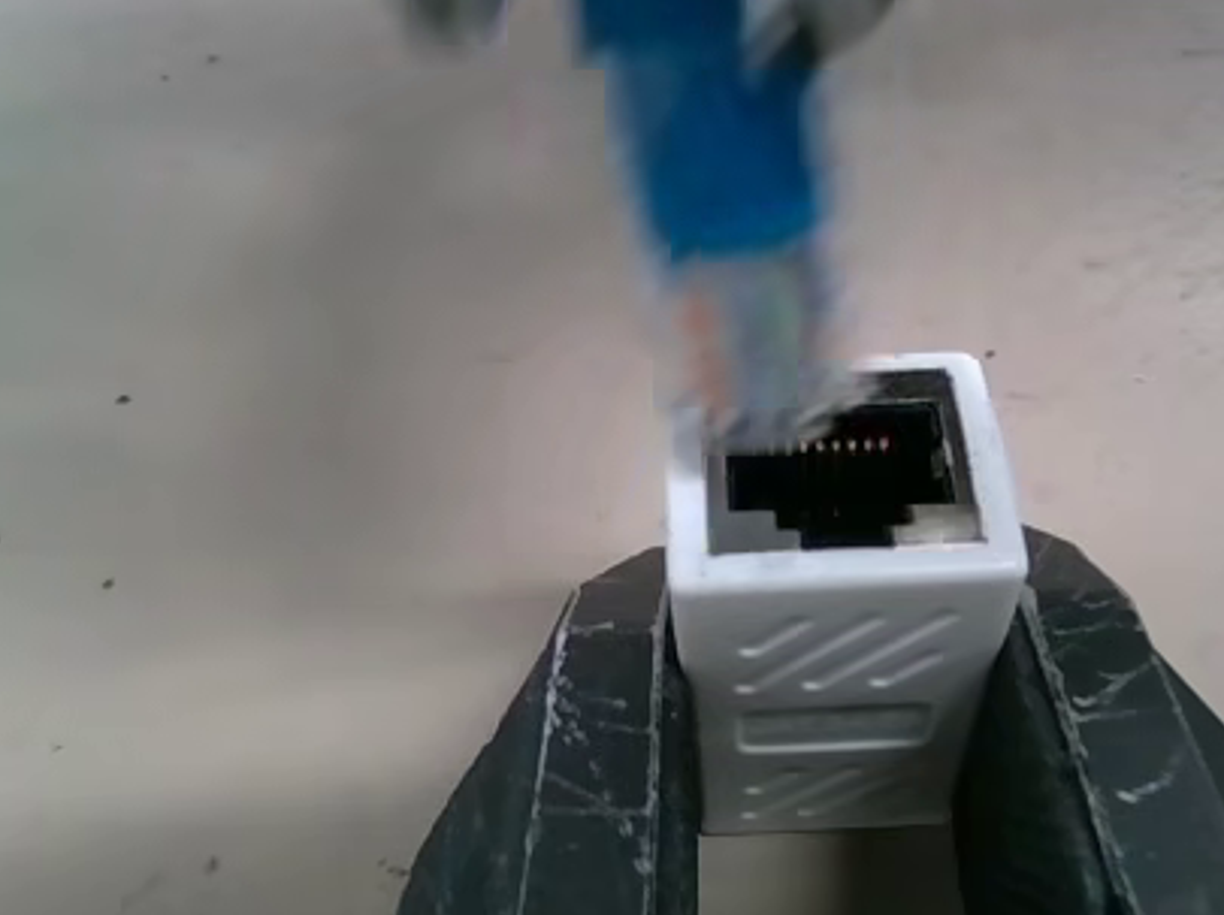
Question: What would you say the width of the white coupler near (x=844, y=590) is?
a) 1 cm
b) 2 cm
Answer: b) 2 cm

